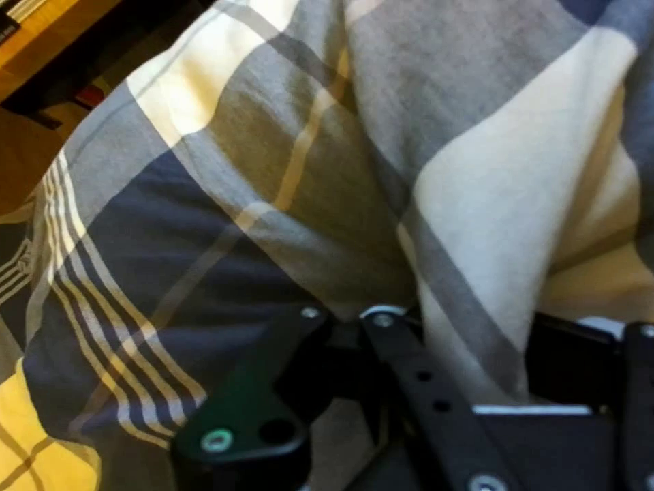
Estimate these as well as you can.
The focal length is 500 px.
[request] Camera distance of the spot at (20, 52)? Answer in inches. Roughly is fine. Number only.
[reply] 20
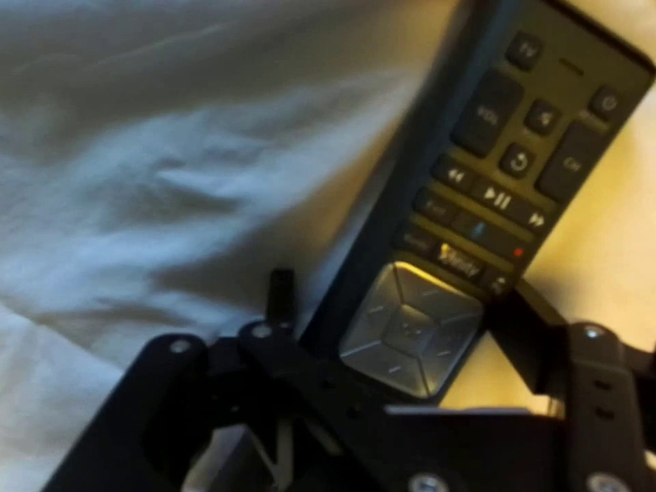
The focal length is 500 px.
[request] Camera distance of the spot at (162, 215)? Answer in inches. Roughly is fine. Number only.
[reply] 6
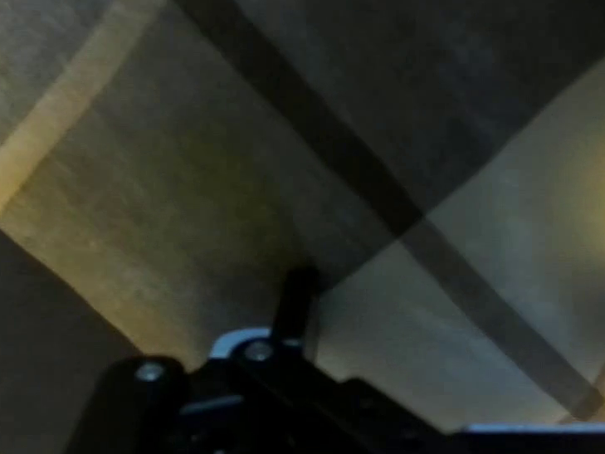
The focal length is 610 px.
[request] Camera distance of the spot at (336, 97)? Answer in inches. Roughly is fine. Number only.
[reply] 5
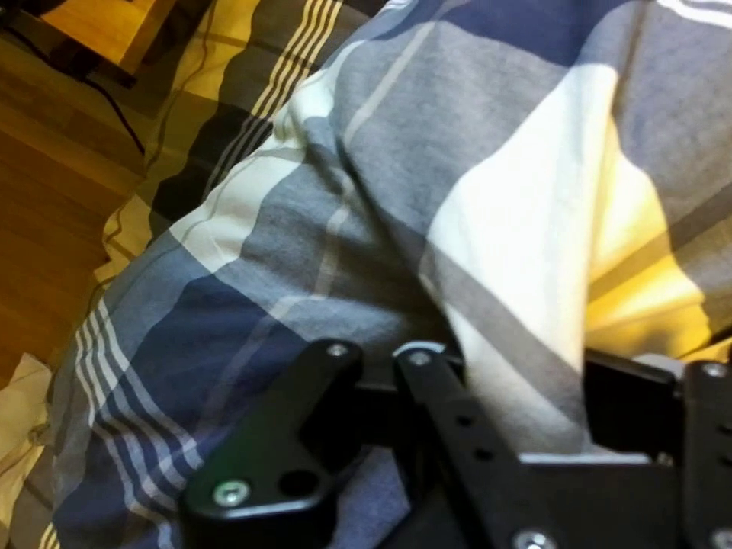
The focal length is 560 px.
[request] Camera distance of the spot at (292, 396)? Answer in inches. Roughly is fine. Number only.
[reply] 4
